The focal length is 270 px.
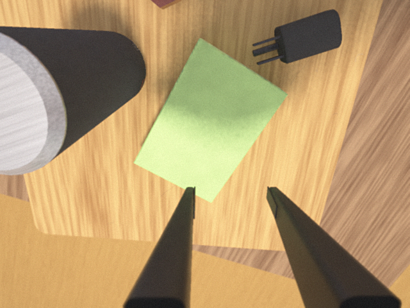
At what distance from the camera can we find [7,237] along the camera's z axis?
3.882 ft

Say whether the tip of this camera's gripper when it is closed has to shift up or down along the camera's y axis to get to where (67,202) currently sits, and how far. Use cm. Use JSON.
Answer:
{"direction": "down", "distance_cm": 3.0}

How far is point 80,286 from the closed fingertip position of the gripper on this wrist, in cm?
143.7

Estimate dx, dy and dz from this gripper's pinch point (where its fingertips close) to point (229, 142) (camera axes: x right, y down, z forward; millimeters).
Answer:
(6, -26, 81)

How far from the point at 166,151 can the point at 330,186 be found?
0.507 ft

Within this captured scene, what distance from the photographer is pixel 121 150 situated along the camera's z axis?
243 millimetres

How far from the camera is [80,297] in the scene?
1.32 m

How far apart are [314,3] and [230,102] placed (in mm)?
92

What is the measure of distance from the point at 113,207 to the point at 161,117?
120 millimetres

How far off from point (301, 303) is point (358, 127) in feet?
4.34

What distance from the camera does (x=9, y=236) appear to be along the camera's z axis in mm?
1180

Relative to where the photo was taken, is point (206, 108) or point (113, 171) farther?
point (113, 171)

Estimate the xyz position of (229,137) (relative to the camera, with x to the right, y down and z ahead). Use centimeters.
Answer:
(1.8, -1.2, 20.4)

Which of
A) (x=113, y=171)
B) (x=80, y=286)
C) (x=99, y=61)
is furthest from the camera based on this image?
(x=80, y=286)

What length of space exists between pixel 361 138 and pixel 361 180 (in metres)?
0.04

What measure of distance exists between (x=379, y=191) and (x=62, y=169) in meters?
0.29

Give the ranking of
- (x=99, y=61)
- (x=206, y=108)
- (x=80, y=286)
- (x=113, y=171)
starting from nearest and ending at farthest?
(x=99, y=61), (x=206, y=108), (x=113, y=171), (x=80, y=286)

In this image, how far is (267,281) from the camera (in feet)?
4.07

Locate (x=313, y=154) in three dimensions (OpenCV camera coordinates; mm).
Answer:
(95, 0, 239)

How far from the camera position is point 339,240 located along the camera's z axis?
276 millimetres

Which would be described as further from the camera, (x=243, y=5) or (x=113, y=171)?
(x=113, y=171)

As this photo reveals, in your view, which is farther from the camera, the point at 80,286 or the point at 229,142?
the point at 80,286

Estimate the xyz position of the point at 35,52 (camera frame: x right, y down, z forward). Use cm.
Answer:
(-5.6, -3.3, 9.1)

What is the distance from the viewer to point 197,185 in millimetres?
220

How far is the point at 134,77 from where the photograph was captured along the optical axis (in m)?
0.18

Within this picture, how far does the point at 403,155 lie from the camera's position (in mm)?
238
